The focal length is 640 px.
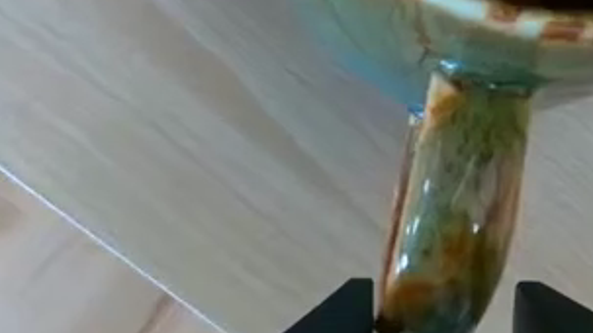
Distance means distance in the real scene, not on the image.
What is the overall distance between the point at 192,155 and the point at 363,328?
142 mm

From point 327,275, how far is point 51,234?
20.8 centimetres

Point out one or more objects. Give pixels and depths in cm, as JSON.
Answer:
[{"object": "handle", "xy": [447, 261], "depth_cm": 8.9}]

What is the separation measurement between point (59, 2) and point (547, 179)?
6.82 inches

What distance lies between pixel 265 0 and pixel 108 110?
0.213 ft

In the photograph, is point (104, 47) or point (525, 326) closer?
point (525, 326)

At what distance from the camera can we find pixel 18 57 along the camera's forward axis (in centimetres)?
22.1

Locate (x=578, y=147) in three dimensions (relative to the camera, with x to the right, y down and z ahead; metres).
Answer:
(0.096, -0.007, 0.206)

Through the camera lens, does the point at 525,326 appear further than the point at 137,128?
No

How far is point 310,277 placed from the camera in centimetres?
21.2

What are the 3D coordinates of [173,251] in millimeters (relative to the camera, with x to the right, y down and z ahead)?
(-39, 28, 213)

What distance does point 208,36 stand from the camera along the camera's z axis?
0.740 feet

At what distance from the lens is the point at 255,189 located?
0.217m

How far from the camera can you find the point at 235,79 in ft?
0.733

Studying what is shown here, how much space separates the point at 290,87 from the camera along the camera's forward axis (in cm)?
22.4

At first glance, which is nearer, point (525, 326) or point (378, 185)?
point (525, 326)

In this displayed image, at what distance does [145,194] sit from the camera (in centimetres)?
21.6

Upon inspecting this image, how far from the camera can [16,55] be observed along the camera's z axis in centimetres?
22.1
